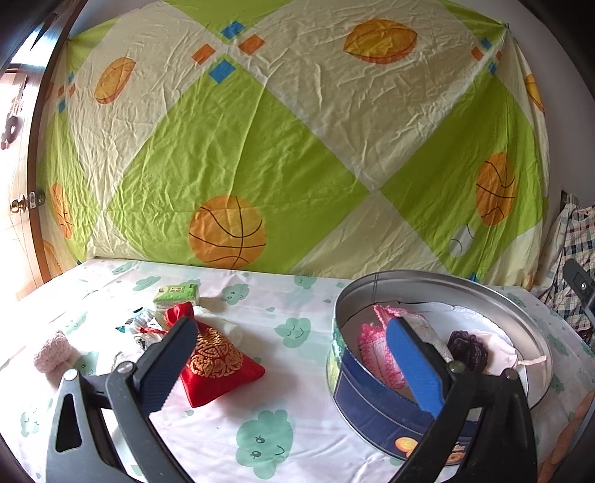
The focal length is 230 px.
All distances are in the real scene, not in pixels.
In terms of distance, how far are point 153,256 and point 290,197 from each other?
0.33 metres

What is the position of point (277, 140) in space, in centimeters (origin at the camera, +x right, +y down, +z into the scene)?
(-2.1, -17.7, 32.4)

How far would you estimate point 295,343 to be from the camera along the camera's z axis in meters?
0.26

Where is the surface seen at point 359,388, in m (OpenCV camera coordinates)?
(0.050, 0.099, 0.140)

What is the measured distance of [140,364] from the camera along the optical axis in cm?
6.5

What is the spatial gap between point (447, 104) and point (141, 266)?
0.71 m

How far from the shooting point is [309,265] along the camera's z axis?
1.401 feet

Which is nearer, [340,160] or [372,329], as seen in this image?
[372,329]

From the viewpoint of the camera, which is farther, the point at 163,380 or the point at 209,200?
the point at 209,200

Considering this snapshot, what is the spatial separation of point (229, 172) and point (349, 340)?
0.31 meters

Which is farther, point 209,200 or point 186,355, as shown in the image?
point 209,200

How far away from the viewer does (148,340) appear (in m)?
0.20

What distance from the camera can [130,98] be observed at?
298 millimetres

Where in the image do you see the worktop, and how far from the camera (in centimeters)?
(283,296), 36.6 centimeters

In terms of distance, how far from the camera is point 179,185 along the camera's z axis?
360mm

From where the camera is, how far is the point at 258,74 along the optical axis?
0.28 meters

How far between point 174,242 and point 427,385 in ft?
1.48

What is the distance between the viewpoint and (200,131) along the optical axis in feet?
1.06
